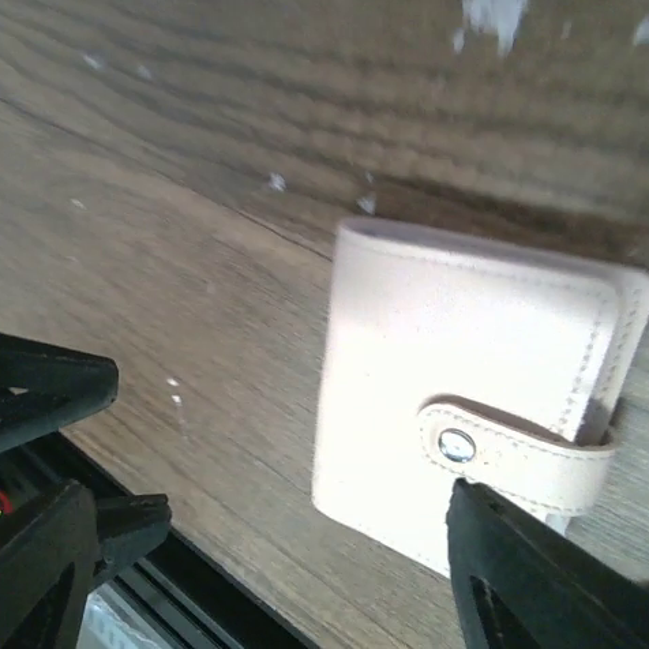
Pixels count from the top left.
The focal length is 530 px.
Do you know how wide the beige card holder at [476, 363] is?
8 cm
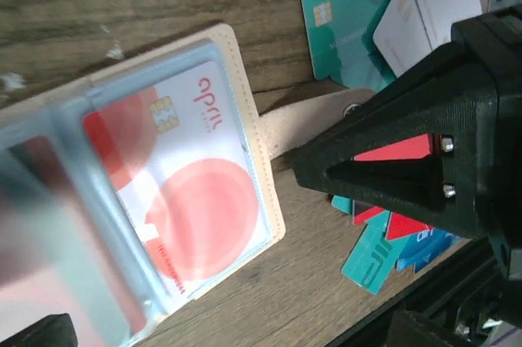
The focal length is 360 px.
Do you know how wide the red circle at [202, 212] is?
5 cm
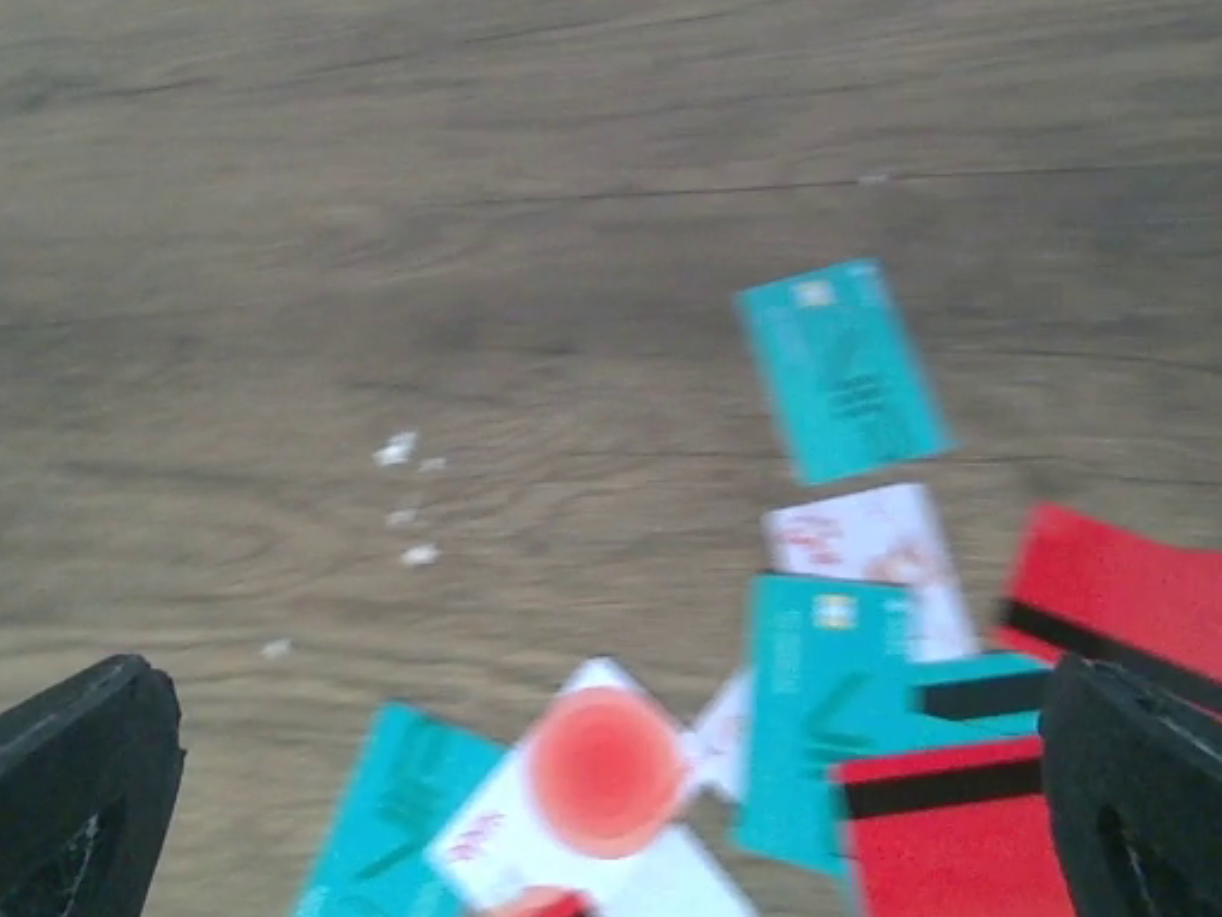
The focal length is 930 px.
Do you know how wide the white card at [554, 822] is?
5 cm
